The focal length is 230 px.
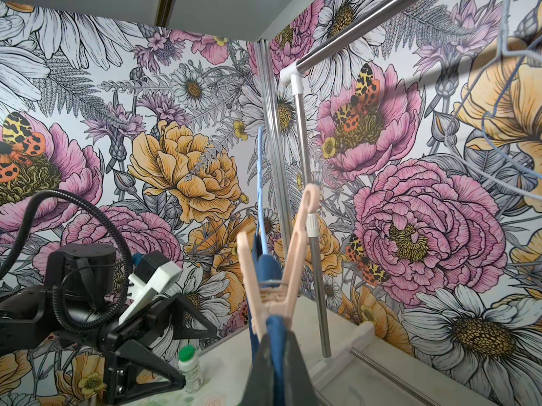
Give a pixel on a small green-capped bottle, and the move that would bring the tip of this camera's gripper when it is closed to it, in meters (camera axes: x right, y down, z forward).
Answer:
(190, 366), offset (-0.210, 0.340, 0.485)

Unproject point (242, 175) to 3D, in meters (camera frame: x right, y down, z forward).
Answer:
(-0.103, -0.091, 0.841)

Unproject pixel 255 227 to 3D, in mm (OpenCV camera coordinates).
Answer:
(-60, 91, 880)

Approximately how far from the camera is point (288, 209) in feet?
3.05

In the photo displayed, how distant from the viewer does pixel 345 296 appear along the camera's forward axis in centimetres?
77.5

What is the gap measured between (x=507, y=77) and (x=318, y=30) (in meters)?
0.47

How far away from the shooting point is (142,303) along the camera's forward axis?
0.30m

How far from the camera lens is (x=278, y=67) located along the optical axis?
0.82 metres

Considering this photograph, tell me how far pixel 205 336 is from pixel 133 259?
0.15 meters

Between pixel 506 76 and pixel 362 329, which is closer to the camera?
pixel 506 76

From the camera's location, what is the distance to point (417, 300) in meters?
0.57

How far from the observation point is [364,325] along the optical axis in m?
0.66

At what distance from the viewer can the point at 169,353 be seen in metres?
0.73

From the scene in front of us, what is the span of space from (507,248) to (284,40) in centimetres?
79.5

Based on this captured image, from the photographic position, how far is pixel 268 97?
85.9 centimetres

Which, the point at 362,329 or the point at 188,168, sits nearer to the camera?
the point at 362,329

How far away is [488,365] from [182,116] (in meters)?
0.97

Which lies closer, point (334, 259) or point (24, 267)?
point (24, 267)
